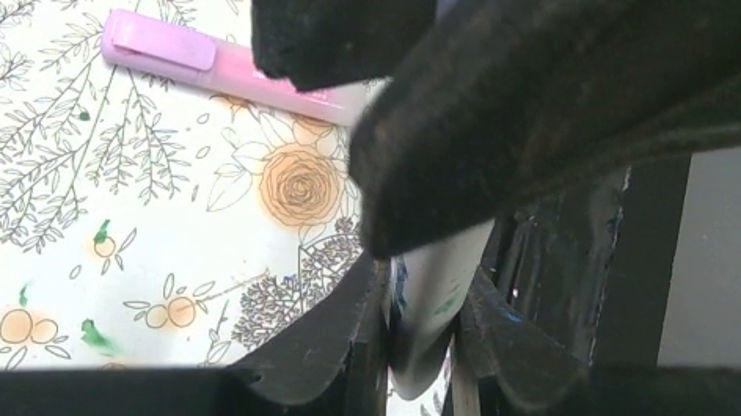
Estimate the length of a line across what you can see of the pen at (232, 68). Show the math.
Real size: about 2.3 cm
Opposite edges: (226, 94), (239, 45)
Apparent size = sqrt((239 - 226)^2 + (94 - 45)^2) = 51 px
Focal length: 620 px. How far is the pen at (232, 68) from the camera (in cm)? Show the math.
Depth = focal length * real size / apparent size = 620 * 2.3 / 51 = 28.0 cm
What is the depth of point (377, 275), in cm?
12.0
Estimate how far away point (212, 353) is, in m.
0.270
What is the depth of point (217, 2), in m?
0.289
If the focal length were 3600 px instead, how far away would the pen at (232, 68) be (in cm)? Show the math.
Depth = focal length * real size / apparent size = 3600 * 2.3 / 51 = 162.4 cm
